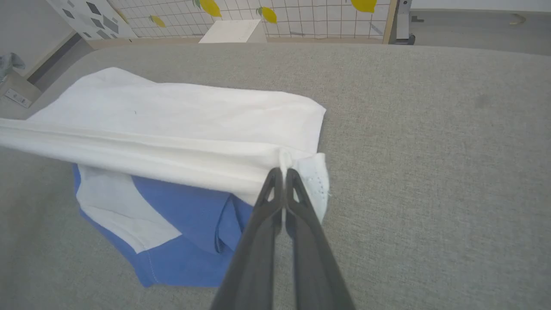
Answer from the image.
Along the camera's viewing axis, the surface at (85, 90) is 0.255 m out.
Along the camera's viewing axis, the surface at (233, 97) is 0.249 m out.
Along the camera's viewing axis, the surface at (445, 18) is 0.785 m out.
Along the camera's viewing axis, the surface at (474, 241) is 0.152 m out.
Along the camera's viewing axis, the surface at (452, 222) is 0.162 m out.
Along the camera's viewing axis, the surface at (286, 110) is 0.228 m out.
